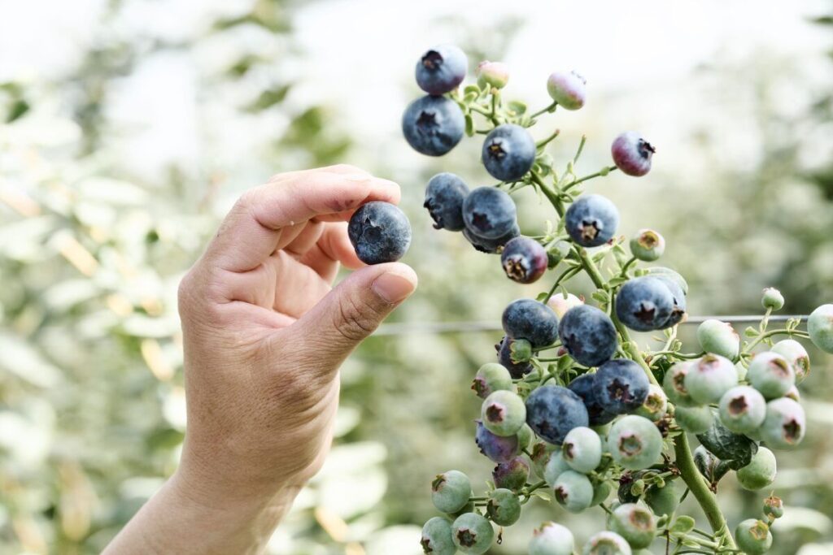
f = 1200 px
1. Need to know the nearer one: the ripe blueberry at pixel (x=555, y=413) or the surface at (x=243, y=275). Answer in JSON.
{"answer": "ripe blueberry at pixel (x=555, y=413)"}
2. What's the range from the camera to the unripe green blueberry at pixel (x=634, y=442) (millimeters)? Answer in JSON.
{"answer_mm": 342}
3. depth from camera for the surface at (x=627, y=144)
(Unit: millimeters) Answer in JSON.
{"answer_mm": 378}
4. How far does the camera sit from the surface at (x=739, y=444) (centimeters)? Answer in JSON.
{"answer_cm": 37}
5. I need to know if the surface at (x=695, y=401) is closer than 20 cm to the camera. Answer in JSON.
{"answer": false}
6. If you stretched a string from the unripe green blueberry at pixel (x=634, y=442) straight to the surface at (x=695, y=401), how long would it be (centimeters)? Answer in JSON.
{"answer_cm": 2}
